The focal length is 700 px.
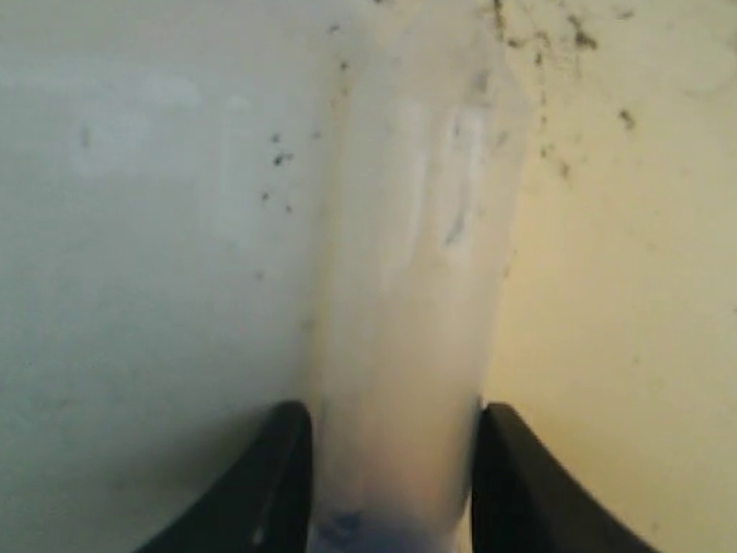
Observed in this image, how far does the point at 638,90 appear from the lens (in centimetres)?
9.4

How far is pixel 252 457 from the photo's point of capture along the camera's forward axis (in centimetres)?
9.8

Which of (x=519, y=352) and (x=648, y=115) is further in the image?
(x=519, y=352)

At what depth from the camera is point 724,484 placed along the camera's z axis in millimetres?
96

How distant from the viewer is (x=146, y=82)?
9.0 centimetres

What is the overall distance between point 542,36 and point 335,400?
65 mm

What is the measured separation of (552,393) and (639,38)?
0.187 ft

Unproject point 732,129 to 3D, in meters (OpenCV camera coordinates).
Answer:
(0.045, -0.018, 0.085)

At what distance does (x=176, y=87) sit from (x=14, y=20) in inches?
0.76

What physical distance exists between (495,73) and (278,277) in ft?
0.149

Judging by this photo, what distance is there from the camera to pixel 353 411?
0.113m

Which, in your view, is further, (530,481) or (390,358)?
(390,358)

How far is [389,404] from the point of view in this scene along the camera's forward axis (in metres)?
0.110

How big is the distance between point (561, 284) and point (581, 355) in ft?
0.038

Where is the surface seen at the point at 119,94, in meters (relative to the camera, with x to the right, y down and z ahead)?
(-0.031, -0.023, 0.089)

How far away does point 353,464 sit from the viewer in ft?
0.360

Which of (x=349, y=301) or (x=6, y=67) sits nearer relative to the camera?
(x=6, y=67)

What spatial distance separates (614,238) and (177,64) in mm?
65

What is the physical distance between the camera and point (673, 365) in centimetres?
9.9

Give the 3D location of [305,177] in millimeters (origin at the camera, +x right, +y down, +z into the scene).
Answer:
(-9, -15, 105)

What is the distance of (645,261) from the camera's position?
9.7 cm
